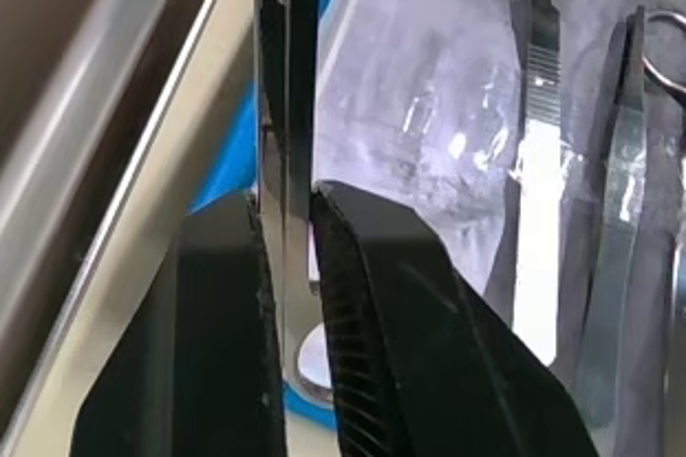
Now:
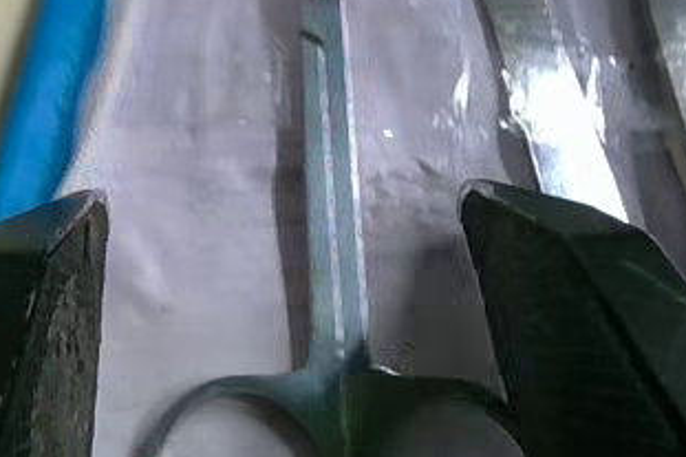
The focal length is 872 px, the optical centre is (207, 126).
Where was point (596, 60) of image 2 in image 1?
[571, 154]
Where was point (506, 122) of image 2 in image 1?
[512, 172]
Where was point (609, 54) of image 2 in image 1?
[581, 152]
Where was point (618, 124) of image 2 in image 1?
[570, 192]
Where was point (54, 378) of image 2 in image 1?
on the gripper
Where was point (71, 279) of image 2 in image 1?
on the gripper
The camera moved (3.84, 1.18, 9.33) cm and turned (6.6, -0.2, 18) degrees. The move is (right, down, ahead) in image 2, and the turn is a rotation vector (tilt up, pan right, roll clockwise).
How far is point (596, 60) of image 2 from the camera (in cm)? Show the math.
In image 1: (571, 154)
Lens distortion: small
With the camera's turn undone = (571, 154) rotated by (-6.6, 0.2, -18) degrees = (582, 138)
Shift in y = 138 - 60 = 78 px
Pixels from centre = 138 - 126 = 12 px
Depth = (focal length × move down - pixels from centre × move ahead) / shift = (872 × 1.18 - 12 × 9.33) / 78 = (1028.96 - 111.96) / 78 = 917 / 78 = 11.8 cm
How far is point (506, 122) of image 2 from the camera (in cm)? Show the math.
In image 1: (512, 172)
Lens distortion: small
With the camera's turn undone = (512, 172) rotated by (-6.6, 0.2, -18) degrees = (532, 174)
Shift in y = 174 - 122 = 52 px
Pixels from centre = 174 - 126 = 48 px
Depth = (focal length × move down - pixels from centre × move ahead) / shift = (872 × 1.18 - 48 × 9.33) / 52 = (1028.96 - 447.84) / 52 = 581.12 / 52 = 11.2 cm
